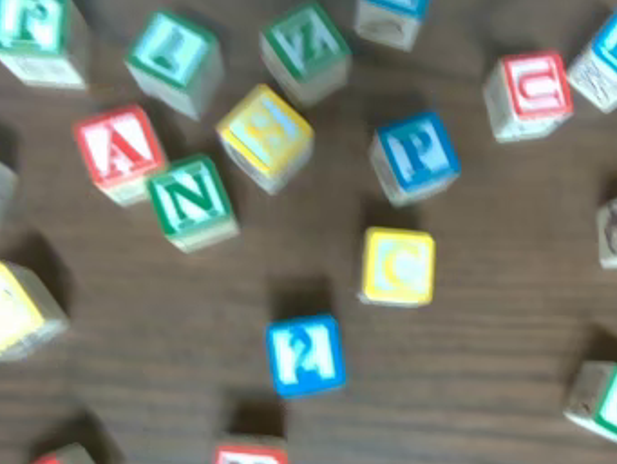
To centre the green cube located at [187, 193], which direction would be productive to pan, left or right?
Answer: left
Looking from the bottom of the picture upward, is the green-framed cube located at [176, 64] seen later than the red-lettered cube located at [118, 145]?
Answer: yes
